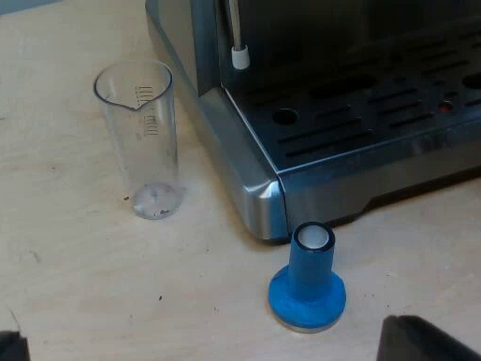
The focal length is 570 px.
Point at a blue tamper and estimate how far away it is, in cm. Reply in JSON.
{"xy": [308, 286], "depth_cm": 35.0}
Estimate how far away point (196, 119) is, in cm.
47.4
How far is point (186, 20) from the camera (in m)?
0.435
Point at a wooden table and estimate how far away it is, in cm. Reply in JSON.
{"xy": [21, 234], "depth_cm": 45.0}
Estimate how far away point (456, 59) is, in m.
0.455
